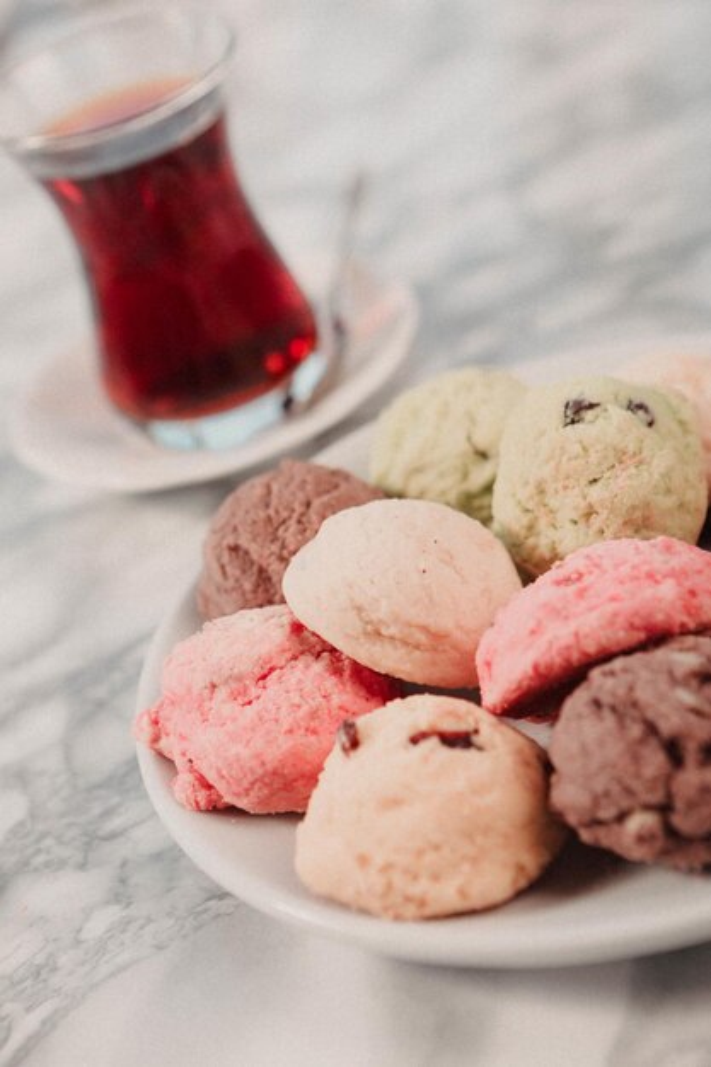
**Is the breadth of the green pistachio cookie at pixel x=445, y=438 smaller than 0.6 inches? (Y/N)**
N.

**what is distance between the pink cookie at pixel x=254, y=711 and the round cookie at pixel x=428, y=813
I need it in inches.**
1.8

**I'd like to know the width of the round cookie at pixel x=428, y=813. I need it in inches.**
1.6

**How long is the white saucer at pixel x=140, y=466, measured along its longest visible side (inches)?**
4.1

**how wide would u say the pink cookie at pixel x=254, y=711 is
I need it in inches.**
1.4

